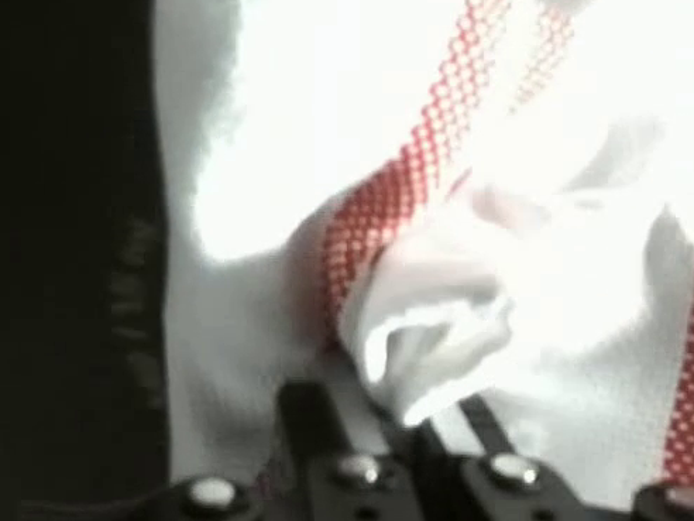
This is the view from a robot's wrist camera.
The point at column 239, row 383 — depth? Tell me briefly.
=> Its depth is about 16.2 centimeters.
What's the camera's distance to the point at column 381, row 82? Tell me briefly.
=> The depth is 15.9 centimeters.
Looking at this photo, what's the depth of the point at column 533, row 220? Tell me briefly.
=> It's 16.5 centimeters away.
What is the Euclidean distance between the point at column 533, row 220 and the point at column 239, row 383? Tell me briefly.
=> That's roughly 5.2 centimeters.
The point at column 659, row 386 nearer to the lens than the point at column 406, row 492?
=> No
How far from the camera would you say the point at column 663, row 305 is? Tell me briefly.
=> It's about 17.2 centimeters away.
